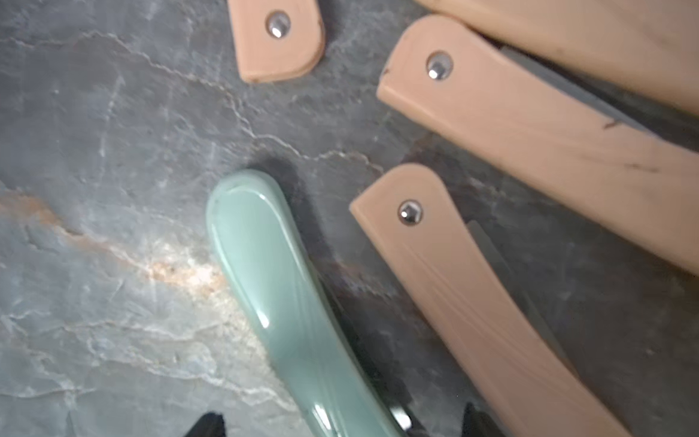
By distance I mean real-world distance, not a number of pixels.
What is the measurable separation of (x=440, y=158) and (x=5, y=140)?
4.81 inches

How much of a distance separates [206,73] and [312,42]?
0.100 ft

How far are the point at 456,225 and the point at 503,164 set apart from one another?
1.6 centimetres

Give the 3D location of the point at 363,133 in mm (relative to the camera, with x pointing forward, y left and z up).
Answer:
(100, -3, 20)

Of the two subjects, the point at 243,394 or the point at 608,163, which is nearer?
the point at 608,163

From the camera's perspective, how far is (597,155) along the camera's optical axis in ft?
0.28

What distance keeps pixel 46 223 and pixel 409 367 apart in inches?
4.34

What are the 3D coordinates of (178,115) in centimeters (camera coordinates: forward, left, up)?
(10.5, 4.5, 2.6)

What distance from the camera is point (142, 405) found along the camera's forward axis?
0.12 m

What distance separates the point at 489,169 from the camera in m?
0.10

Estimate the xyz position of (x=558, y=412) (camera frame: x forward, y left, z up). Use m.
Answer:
(0.097, -0.049, -0.042)

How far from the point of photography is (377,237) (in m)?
0.10

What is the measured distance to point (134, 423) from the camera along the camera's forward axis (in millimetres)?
121

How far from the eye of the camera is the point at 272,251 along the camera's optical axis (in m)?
0.10

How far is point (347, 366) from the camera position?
0.337 ft

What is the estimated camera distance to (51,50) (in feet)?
0.35

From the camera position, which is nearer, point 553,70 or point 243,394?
point 553,70

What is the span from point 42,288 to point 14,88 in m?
0.06

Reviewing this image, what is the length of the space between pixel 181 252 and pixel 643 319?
0.12 meters

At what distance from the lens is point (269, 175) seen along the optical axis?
102 mm
